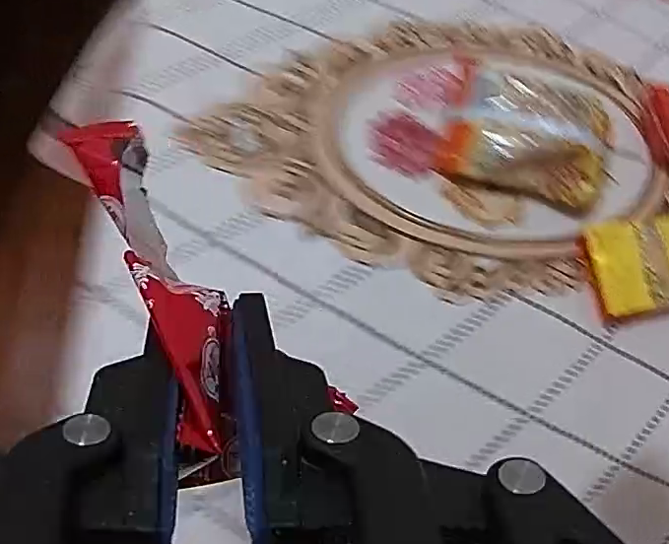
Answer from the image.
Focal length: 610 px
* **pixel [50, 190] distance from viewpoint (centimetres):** 76
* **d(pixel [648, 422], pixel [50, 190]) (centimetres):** 76
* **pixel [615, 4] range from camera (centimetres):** 44
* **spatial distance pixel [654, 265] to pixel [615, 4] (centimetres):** 25
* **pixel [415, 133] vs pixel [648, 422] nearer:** pixel [648, 422]
